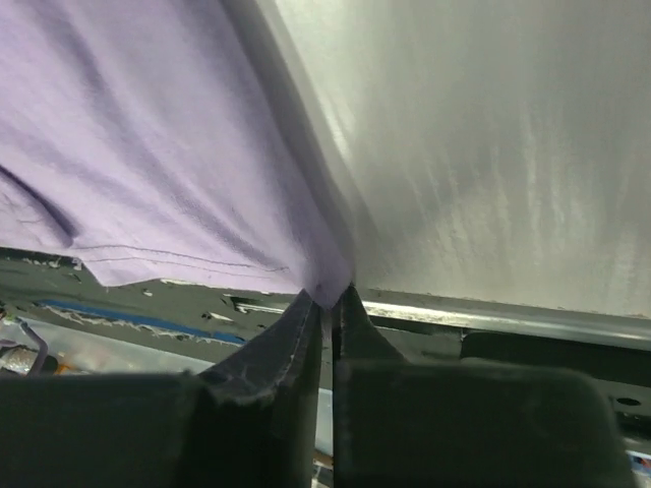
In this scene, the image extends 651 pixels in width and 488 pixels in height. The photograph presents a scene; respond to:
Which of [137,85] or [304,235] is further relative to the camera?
[304,235]

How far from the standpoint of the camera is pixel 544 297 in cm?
11.1

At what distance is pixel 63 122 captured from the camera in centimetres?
11.2

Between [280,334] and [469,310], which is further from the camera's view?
[469,310]

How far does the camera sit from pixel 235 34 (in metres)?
0.075

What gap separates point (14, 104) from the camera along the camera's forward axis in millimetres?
113

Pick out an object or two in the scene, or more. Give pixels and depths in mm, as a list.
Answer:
- lavender-purple t-shirt (117, 153): 116 mm

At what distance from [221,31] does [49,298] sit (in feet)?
1.090

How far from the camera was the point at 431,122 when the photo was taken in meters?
0.077

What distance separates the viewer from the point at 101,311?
1.021 feet

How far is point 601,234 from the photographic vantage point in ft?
0.281

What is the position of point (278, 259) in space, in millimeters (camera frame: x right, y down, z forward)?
(-14, 5, 133)

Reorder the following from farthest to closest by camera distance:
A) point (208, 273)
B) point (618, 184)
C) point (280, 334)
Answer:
point (208, 273), point (280, 334), point (618, 184)

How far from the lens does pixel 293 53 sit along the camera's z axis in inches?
2.93

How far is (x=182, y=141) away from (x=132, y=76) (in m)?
0.018

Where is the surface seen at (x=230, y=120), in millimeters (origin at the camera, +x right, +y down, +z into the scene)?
(-20, -26, 91)

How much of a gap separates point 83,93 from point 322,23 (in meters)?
0.063

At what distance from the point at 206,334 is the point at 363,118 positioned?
21.4 cm
